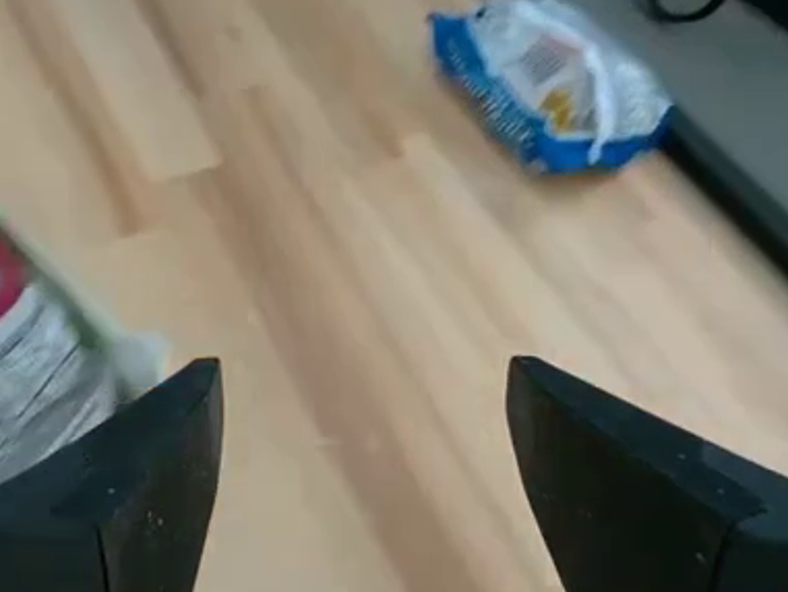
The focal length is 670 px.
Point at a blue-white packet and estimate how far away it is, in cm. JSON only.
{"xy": [573, 104], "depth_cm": 36.9}
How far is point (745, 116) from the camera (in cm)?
182.5
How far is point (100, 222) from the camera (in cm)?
32.3
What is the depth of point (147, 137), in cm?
35.7
